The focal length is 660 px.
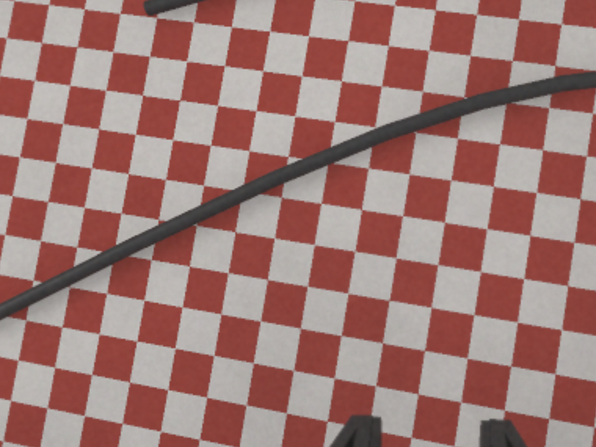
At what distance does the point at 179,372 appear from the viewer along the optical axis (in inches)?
7.77

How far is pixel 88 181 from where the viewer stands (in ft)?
0.684

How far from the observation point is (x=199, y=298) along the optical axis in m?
0.196

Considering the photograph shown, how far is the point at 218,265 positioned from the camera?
0.195m

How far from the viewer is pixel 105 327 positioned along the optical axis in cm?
20.5

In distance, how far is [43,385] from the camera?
210 mm

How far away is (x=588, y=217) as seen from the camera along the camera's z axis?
0.164m

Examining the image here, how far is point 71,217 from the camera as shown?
21.0cm
